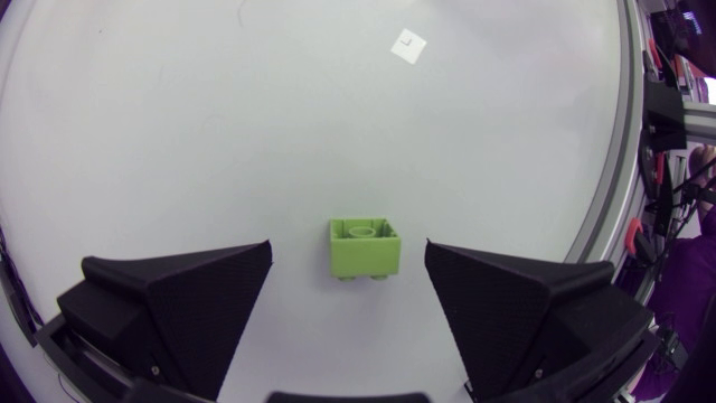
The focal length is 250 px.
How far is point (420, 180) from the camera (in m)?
0.139
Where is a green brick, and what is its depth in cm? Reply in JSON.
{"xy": [364, 246], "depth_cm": 10.8}
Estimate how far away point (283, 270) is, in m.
0.142
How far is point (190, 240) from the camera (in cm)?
13.5
